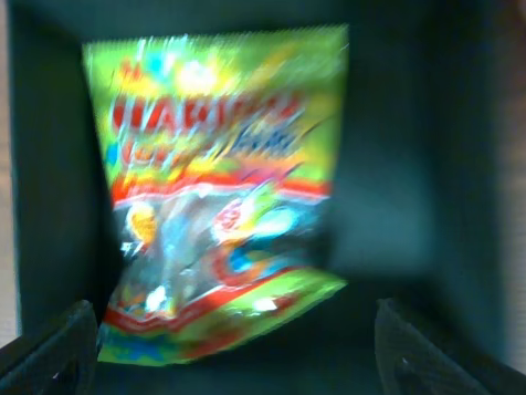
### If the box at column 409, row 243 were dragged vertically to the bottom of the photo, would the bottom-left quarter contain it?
no

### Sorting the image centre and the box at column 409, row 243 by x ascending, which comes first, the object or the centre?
the centre

